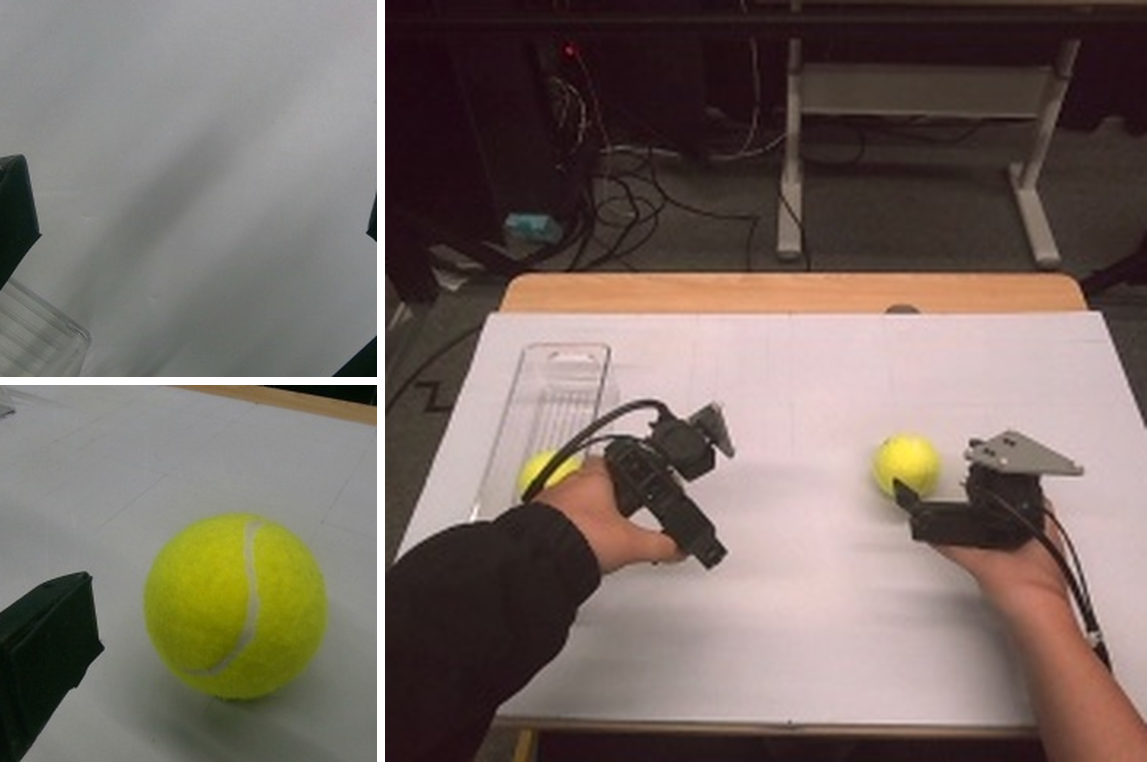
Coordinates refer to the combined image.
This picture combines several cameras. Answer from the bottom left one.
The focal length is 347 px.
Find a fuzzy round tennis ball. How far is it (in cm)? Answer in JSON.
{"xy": [236, 605], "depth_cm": 9.8}
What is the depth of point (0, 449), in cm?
28.8
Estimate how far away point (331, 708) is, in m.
0.14
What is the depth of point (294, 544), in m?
0.11
